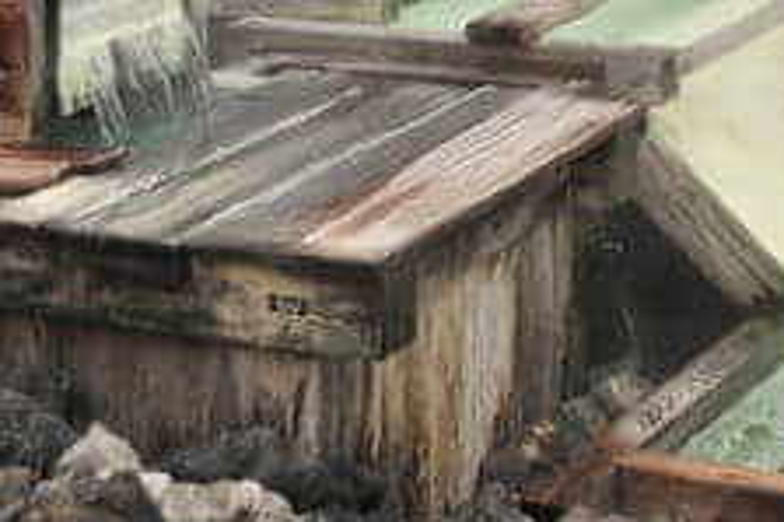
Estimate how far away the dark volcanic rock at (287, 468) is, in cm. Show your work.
Opposite edges: (169, 451), (383, 500)
True size ≈ 36.4 cm
Size in the image = √((383 - 169)² + (500 - 451)²) = 220 px
Focal length ≈ 2480 px
Depth = focal length × true size / size in the image = 2480 × 36.4 / 220 = 410.3 cm
